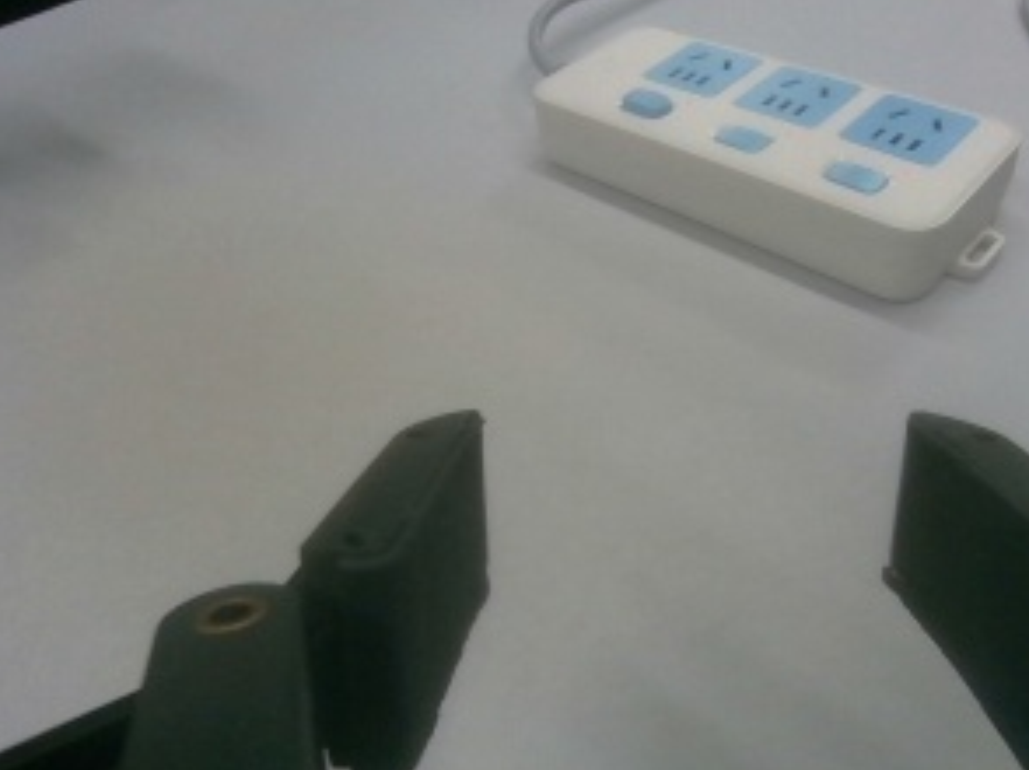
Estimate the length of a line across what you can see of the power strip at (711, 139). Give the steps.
Actual size ≈ 17.2 cm
Edges: (536, 85), (991, 225)
Apparent size = √((991 - 536)² + (225 - 85)²) = 476 px
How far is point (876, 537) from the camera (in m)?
0.186
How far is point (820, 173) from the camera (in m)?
0.237
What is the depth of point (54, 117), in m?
0.377
